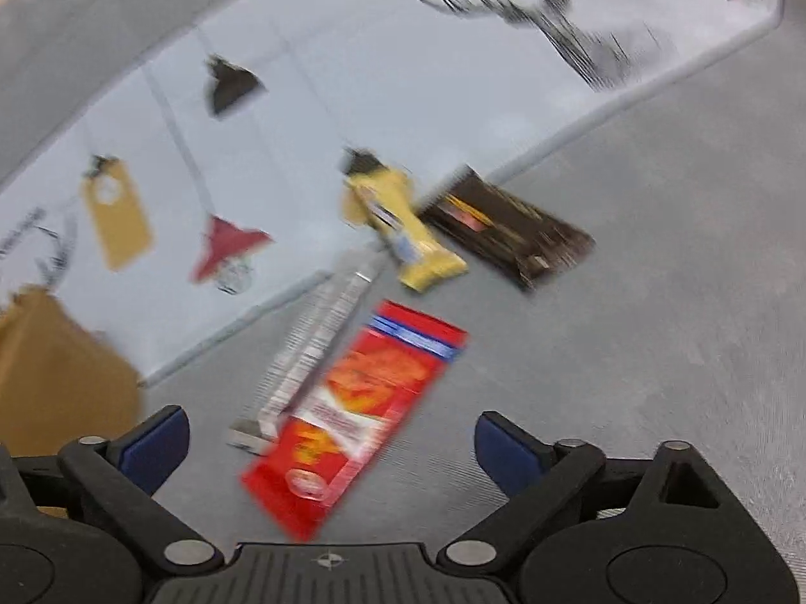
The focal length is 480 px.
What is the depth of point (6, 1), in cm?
44.0
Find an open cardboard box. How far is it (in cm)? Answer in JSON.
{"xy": [9, 378], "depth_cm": 25.0}
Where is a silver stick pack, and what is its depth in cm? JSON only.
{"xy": [314, 346], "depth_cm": 30.2}
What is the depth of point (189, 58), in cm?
42.4
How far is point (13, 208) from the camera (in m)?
0.474
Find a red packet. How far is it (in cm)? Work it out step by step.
Location: (355, 416)
Opposite edges: (269, 513), (428, 315)
Apparent span = sqrt((428 - 269)**2 + (513 - 315)**2) = 254 px
Physical span ~ 14.2 cm
Distance = focal length * physical span / apparent span = 480 * 14.2 / 254 = 26.8 cm
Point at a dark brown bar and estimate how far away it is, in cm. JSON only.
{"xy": [512, 231], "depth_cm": 26.6}
